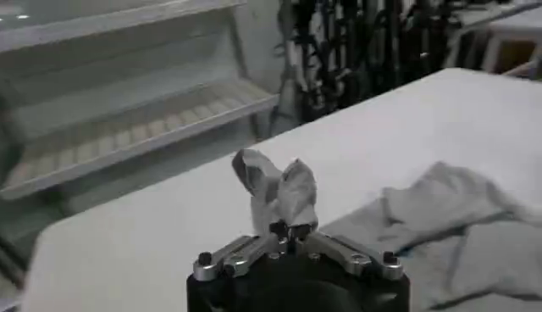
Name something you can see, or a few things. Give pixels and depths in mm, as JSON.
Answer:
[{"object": "shirt", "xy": [457, 230], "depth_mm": 382}]

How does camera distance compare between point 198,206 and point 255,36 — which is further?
point 255,36

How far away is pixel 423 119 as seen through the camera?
25.87 inches

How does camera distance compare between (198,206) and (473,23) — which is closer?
(198,206)

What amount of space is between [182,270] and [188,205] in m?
0.140

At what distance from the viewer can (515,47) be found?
206.9 centimetres

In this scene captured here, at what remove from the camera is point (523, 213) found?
1.282ft

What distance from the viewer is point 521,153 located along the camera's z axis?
1.662 feet

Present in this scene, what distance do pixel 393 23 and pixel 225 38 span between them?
835 millimetres

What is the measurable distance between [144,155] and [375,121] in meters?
1.010

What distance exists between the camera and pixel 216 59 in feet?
4.165

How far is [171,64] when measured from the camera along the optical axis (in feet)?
3.906

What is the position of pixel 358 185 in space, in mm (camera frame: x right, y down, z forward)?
(156, 46, 501)

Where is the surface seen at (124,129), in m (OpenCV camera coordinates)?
(-0.537, -0.111, 1.017)

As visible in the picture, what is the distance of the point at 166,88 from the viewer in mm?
1221

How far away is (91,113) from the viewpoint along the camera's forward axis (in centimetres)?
111.8

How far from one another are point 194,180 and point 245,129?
0.895 metres

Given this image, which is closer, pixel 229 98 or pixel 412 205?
pixel 412 205
